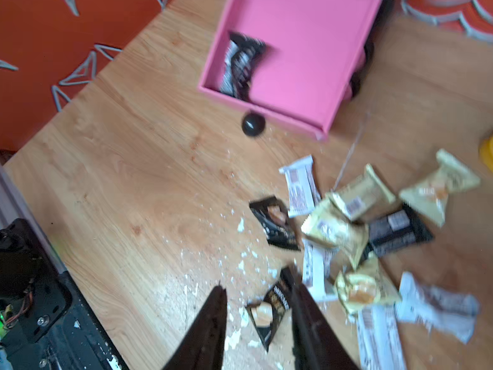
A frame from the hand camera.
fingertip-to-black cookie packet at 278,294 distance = 18.4 cm
